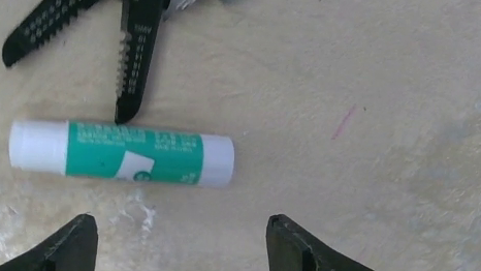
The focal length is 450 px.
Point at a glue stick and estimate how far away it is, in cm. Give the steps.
Location: (64, 148)
Edges: (10, 143), (233, 161)
Size in the image = √((233 − 10)² + (161 − 143)²) = 224 px
True size ≈ 7.7 cm
Depth = focal length × true size / size in the image = 450 × 7.7 / 224 = 15.5 cm
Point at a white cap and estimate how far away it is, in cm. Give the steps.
Location: (37, 138)
Edges: (9, 147), (66, 147)
Size in the image = 66 − 9 = 57 px
True size ≈ 1.9 cm
Depth = focal length × true size / size in the image = 450 × 1.9 / 57 = 15.0 cm
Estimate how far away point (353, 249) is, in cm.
21.4
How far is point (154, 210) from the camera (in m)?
0.183
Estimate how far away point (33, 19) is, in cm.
14.6
